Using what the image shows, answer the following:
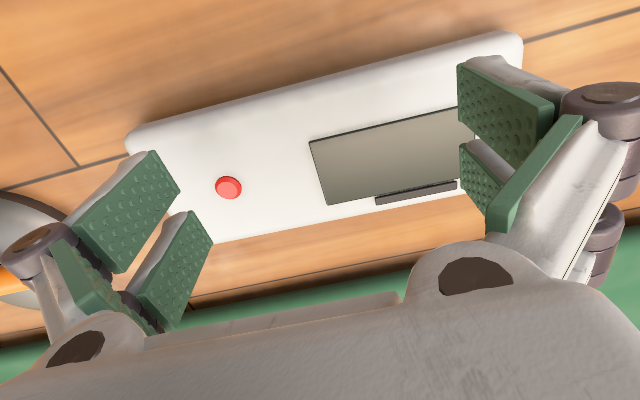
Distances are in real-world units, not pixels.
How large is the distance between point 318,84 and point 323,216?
8.2 cm

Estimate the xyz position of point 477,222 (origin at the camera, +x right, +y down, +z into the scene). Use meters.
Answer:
(0.119, 0.017, 0.242)

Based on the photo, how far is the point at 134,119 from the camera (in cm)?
19.6

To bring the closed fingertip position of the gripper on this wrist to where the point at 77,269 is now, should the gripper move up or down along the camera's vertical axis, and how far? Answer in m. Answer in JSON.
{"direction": "down", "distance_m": 0.027}

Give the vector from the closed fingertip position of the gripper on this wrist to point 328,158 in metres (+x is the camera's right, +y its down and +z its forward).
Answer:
(0.007, -0.011, 0.053)

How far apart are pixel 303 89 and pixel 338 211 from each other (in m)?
0.079

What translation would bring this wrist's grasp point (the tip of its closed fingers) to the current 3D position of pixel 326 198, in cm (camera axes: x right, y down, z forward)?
(0.6, 1.2, 6.9)

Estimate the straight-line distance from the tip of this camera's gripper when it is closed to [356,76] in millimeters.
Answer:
64

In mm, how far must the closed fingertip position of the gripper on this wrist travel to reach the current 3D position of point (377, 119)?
62

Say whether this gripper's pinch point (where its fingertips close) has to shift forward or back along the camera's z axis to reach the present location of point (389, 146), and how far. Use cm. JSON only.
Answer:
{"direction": "forward", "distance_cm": 4.9}

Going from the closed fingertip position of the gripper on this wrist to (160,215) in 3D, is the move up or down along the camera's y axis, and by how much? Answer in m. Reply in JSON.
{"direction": "down", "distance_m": 0.018}

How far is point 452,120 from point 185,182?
15.6 centimetres

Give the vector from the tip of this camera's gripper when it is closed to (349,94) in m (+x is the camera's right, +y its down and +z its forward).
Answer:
(0.017, -0.041, 0.035)

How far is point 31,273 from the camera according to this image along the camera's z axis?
8.0 cm

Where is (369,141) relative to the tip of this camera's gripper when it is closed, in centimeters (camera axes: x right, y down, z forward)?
(3.0, -1.9, 4.7)

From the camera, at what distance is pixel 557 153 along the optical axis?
5.5cm

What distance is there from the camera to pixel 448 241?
0.830 feet

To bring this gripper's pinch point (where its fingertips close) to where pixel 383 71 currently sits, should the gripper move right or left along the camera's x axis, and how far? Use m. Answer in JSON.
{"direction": "right", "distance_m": 0.034}

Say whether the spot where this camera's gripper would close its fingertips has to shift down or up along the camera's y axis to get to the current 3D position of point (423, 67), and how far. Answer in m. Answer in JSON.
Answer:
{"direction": "up", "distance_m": 0.052}

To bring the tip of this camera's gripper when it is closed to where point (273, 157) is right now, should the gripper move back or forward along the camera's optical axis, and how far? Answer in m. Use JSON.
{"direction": "forward", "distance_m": 0.056}
